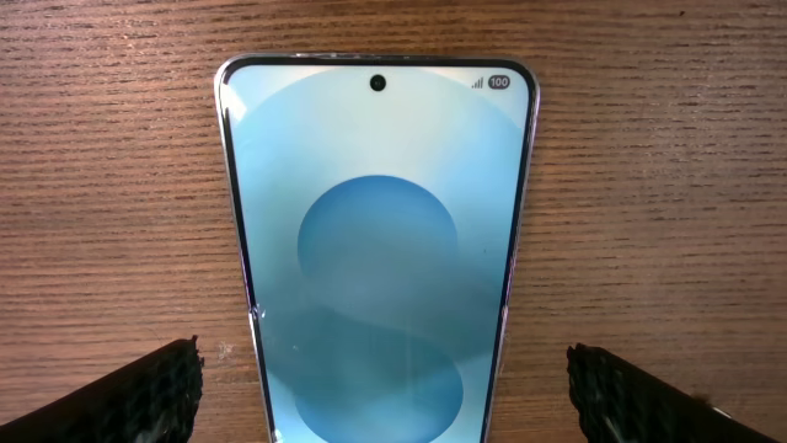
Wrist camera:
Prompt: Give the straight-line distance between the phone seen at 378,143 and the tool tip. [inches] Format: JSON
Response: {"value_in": 2.1}

